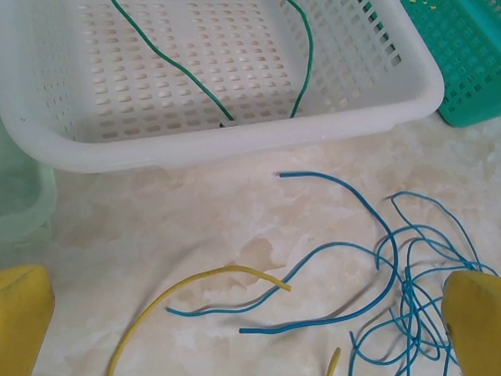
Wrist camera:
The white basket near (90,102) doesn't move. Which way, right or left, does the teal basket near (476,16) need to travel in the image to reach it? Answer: left
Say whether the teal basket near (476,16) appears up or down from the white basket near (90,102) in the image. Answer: up
